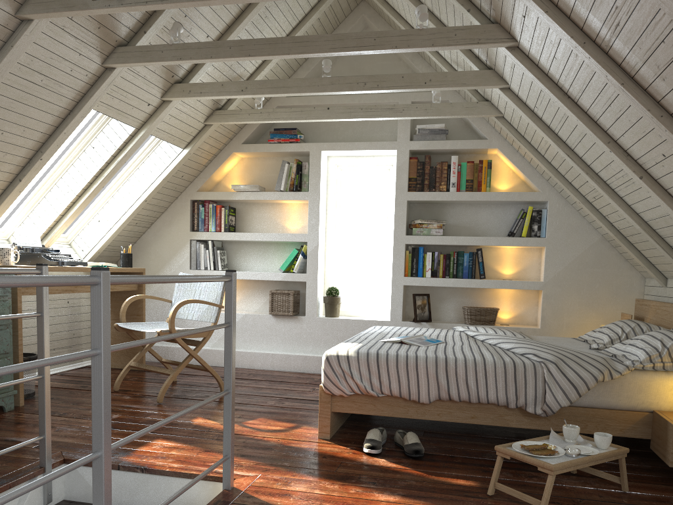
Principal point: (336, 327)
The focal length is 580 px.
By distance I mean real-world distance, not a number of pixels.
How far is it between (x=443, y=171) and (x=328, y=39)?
1.86m

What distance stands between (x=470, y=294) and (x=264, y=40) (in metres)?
2.55

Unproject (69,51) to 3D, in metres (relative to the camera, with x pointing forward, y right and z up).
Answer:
(2.84, -1.31, 1.35)

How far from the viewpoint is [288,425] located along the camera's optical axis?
310cm

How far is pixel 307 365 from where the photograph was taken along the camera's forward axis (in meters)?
4.69

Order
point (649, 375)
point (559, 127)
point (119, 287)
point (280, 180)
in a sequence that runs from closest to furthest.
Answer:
point (649, 375) → point (559, 127) → point (119, 287) → point (280, 180)

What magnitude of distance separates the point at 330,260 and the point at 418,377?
236 centimetres

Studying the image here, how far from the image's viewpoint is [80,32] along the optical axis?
9.15 ft

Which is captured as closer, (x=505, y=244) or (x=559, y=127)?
(x=559, y=127)

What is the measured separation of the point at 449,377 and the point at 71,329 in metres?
3.21

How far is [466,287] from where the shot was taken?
14.5 feet

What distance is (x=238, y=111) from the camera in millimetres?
4151

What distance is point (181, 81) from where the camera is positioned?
3.65 m

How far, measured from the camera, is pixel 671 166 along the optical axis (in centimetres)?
232

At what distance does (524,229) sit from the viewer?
4.32 m

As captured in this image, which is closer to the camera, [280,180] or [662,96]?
[662,96]

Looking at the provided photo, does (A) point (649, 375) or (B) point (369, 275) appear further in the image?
(B) point (369, 275)

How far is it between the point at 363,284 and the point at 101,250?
7.04 ft

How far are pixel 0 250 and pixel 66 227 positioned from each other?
71 centimetres

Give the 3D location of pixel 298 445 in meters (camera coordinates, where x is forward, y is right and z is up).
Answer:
(2.76, -0.18, -0.56)

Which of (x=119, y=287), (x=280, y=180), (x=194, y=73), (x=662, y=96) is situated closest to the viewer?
(x=662, y=96)

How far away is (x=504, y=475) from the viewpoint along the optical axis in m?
2.43

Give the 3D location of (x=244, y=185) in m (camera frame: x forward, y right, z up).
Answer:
(4.70, -0.75, 1.16)
